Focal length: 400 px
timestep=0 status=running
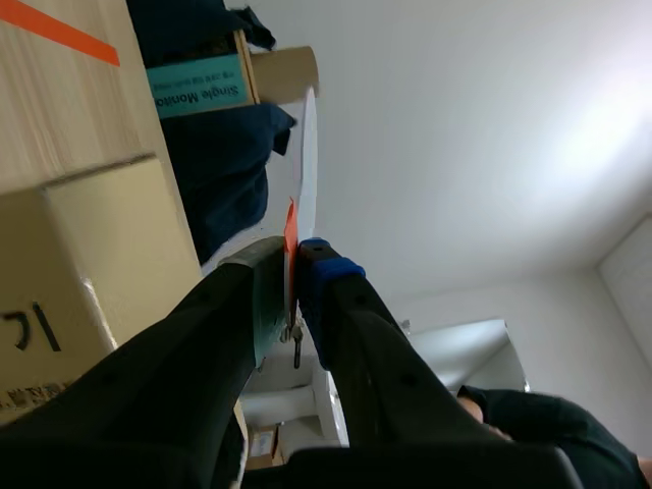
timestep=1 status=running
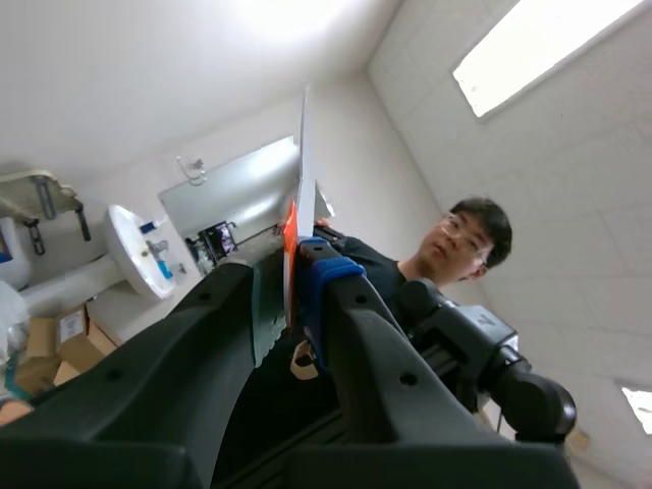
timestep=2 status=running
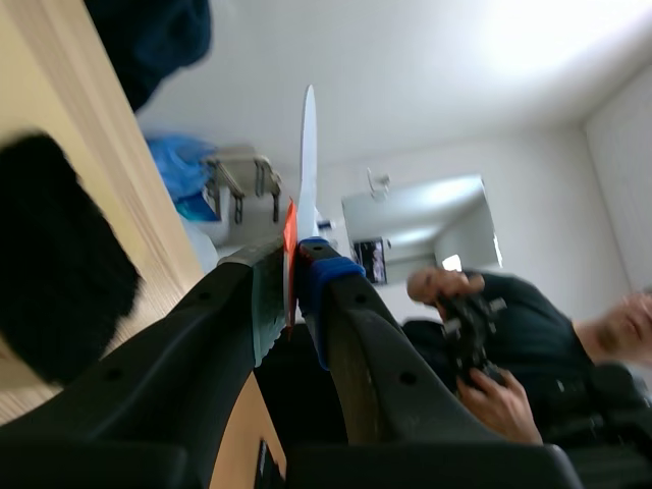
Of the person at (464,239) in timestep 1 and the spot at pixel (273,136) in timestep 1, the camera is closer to the person at (464,239) in timestep 1.
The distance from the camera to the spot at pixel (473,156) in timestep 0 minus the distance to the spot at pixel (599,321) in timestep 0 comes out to -0.9 m.
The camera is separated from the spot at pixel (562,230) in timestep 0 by 2.0 m.
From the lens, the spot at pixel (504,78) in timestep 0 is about 1.2 m away.
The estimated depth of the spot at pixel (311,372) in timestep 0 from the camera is 2.4 m.
